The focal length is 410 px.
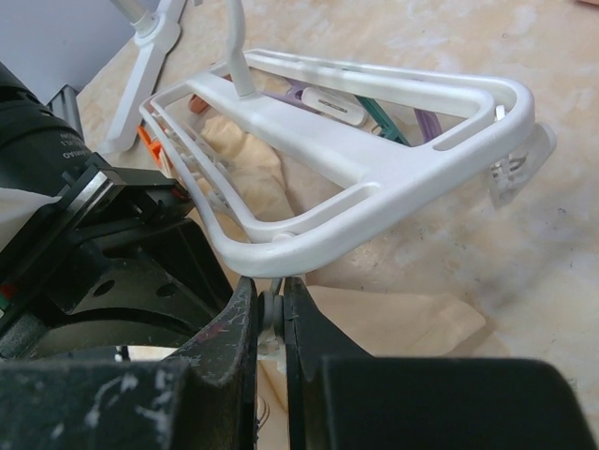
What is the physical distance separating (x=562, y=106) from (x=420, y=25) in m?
0.135

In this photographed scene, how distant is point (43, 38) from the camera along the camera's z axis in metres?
0.595

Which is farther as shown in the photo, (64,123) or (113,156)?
(113,156)

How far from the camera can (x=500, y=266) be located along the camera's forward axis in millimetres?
236

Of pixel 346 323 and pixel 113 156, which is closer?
pixel 346 323

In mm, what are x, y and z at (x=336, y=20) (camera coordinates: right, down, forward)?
(35, -195, 387)

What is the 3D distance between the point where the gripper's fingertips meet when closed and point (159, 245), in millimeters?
59

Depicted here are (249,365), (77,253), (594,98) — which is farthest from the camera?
(594,98)

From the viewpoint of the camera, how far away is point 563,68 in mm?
261

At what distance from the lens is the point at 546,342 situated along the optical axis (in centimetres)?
21.2

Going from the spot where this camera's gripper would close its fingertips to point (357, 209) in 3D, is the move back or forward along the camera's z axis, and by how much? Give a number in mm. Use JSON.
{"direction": "back", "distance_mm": 18}

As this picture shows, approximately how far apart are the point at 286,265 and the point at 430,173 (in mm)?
57

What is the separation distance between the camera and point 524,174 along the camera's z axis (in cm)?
16.8

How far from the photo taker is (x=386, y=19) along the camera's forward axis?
35.5 cm

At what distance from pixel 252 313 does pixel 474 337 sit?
0.170 meters

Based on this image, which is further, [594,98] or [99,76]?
[99,76]

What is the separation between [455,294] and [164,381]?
236mm

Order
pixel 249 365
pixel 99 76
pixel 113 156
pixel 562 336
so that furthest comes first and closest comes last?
1. pixel 99 76
2. pixel 113 156
3. pixel 562 336
4. pixel 249 365

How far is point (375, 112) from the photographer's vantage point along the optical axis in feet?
0.815

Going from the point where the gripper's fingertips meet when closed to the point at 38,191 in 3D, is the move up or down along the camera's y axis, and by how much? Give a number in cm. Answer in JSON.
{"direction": "up", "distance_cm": 3.4}

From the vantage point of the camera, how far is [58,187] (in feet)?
0.483

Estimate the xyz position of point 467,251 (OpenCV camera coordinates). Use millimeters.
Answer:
(102, 16, 248)

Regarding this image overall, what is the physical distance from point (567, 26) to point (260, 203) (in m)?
0.237

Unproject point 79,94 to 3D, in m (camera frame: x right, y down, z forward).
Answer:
(-0.344, -0.204, 0.619)

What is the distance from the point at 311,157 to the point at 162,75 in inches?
16.54

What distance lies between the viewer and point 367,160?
0.149m

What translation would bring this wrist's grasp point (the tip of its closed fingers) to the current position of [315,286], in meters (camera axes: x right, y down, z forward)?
(0.018, 0.019, 0.116)
